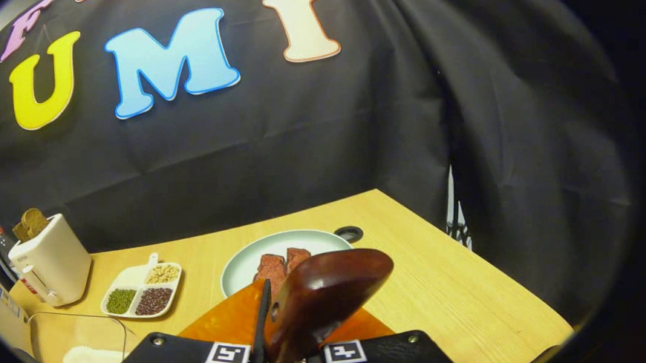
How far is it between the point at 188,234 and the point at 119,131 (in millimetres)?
363

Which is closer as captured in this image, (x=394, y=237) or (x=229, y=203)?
(x=394, y=237)

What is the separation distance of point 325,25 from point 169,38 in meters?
0.436

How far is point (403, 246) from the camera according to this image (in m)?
0.354

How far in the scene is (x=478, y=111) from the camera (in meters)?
0.526

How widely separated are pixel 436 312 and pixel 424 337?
21.1cm

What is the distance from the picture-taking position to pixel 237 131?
0.547m

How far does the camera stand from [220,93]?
1.672ft

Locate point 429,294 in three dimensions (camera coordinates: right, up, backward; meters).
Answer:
(0.142, -0.159, -0.250)

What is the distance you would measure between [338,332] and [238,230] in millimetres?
440

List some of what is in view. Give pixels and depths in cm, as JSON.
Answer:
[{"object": "wooden spoon", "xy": [319, 298], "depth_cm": 5.6}]

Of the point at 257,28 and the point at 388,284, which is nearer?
the point at 388,284

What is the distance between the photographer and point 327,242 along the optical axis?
1.228ft

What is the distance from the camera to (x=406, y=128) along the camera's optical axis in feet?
2.141

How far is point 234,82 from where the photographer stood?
0.516 metres

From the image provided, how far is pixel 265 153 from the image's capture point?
58.1 centimetres

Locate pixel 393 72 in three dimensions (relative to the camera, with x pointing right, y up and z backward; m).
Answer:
(0.222, 0.362, -0.625)

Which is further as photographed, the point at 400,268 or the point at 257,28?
the point at 257,28
